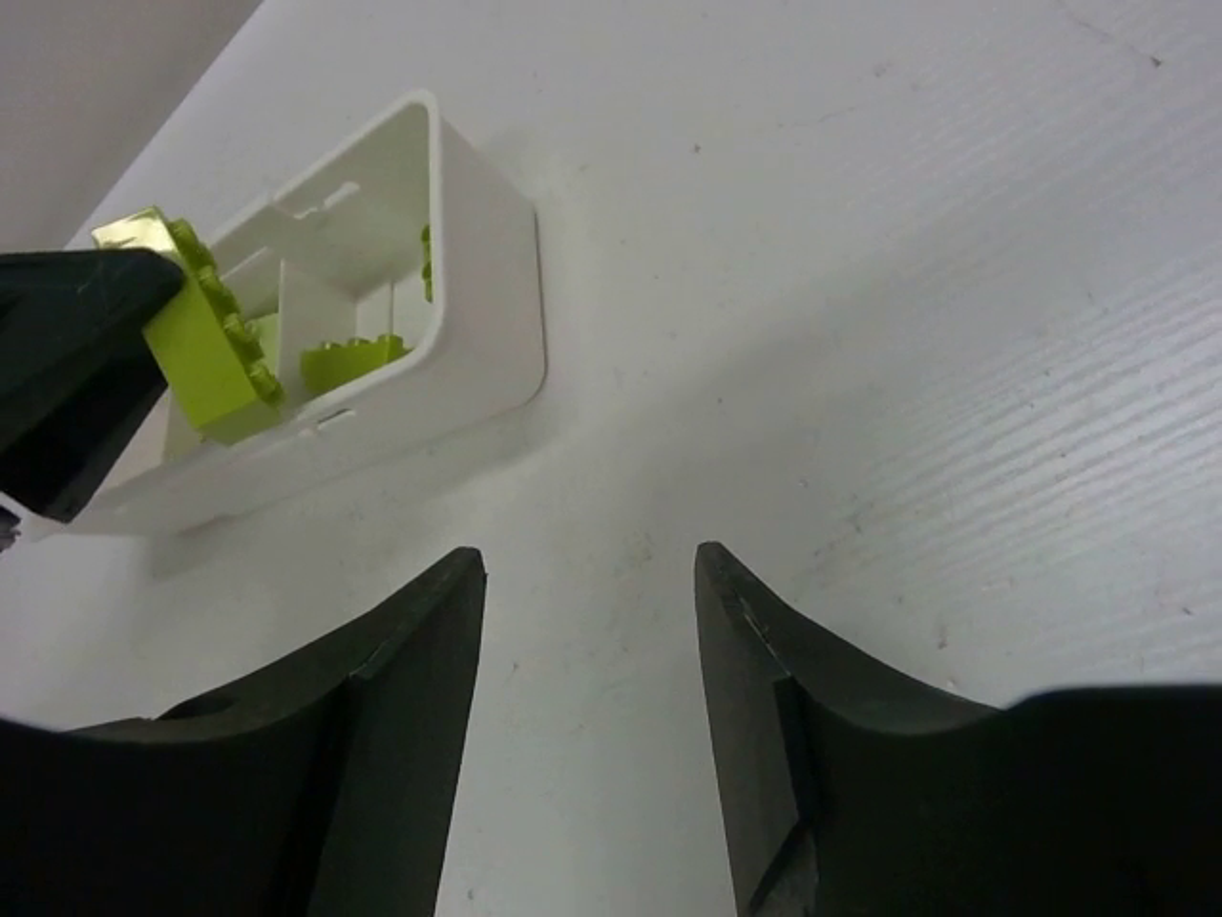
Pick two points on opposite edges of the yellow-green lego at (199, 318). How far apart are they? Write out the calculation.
Physical size ≈ 2.6 cm
Endpoints: (147, 345), (236, 300)
Size in the image = sqrt((236 - 147)^2 + (345 - 300)^2) = 100 px
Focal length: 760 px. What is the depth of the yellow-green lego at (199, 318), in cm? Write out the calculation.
Distance = focal length * physical size / size in the image = 760 * 2.6 / 100 = 19.8 cm
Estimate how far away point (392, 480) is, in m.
0.303
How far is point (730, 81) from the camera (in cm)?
24.8
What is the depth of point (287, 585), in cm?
33.0
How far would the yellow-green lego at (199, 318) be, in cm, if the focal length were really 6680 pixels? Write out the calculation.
Distance = focal length * physical size / size in the image = 6680 * 2.6 / 100 = 173.7 cm
